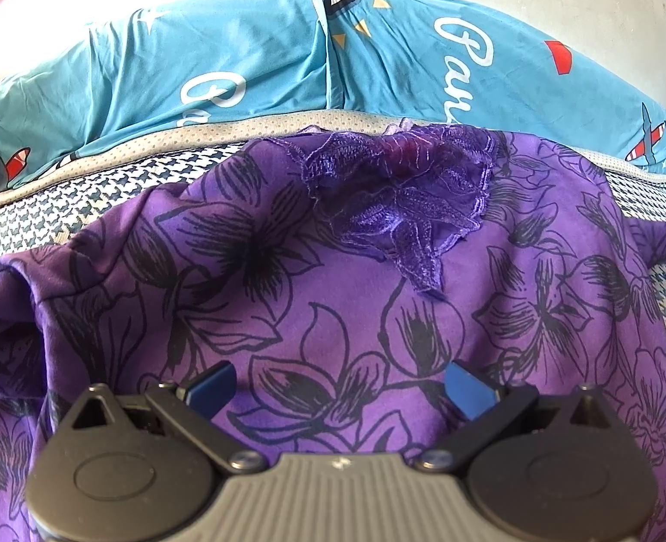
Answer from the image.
Question: From the camera, how far is the houndstooth bed cover at 75,207 (inches)?
Answer: 9.0 inches.

Question: How far off is pixel 370,404 from whoever took this picture (inches)?
Answer: 5.7 inches.

Question: depth of pixel 318,106
Report lengths in inches.
Answer: 12.6 inches.

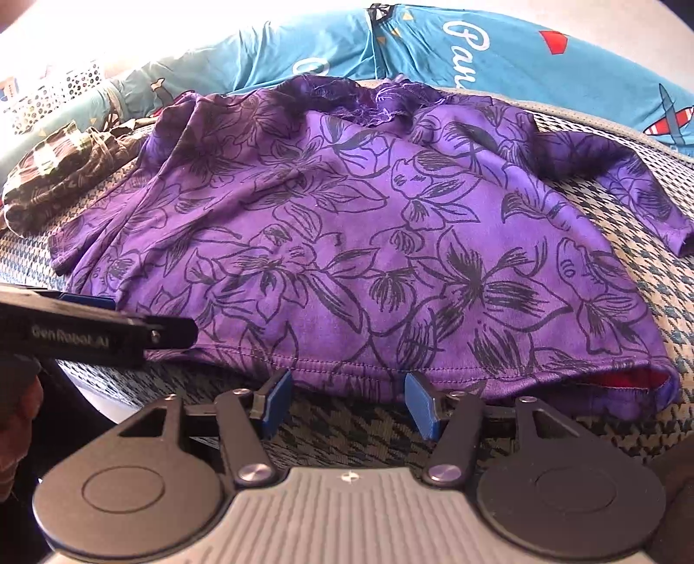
Question: From the camera, how far is pixel 561,142 (inches)?
Answer: 9.8 inches.

Question: How far off is the teal cloth at 520,47 from whoever took this picture (inches)?
Answer: 14.8 inches.

Question: depth of pixel 172,205
Report lengths in inches.
Answer: 11.0 inches.

